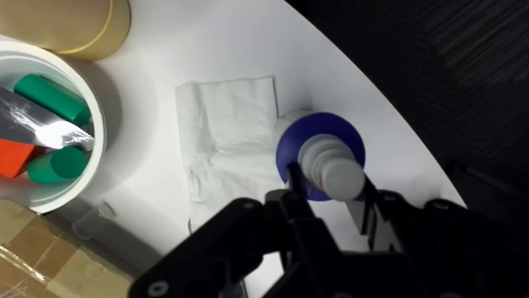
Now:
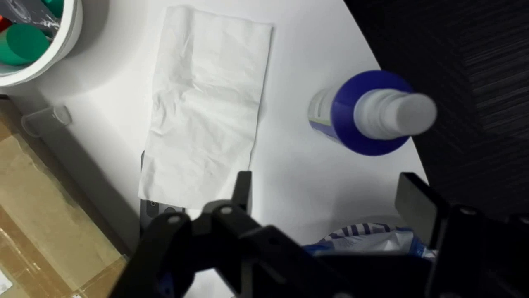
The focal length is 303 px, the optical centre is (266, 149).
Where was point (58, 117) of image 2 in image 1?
[104, 215]
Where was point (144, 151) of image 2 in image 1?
[189, 221]
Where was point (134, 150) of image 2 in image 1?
[180, 222]
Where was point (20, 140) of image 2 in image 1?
[85, 251]
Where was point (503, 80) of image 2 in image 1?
[463, 36]
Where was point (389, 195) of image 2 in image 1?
[414, 192]
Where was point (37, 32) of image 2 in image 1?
[73, 150]
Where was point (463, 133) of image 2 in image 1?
[442, 94]
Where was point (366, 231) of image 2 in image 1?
hidden
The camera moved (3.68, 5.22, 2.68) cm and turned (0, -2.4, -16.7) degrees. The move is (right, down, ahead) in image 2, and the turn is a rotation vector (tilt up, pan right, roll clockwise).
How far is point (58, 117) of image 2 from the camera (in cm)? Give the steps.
In image 1: (104, 215)
Lens distortion: small
With the camera's turn undone = (104, 215) rotated by (0, 2.4, 16.7) degrees = (108, 167)
Shift in x = 108 - 58 = 50 px
Pixels from centre = 108 - 266 = -158 px
Depth = (focal length × move right - pixels from centre × move ahead) / shift = (303 × 3.68 - (-158) × 2.68) / 50 = (1115.04 - (-423.44)) / 50 = 1538.48 / 50 = 30.8 cm
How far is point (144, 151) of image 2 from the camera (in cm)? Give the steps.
In image 1: (189, 221)
Lens distortion: small
With the camera's turn undone = (189, 221) rotated by (0, 2.4, 16.7) degrees = (185, 197)
Shift in y = 197 - 151 = 46 px
Pixels from centre = 197 - 149 = 48 px
Depth = (focal length × move down - pixels from centre × move ahead) / shift = (303 × 5.22 - 48 × 2.68) / 46 = (1581.66 - 128.64) / 46 = 1453.02 / 46 = 31.6 cm
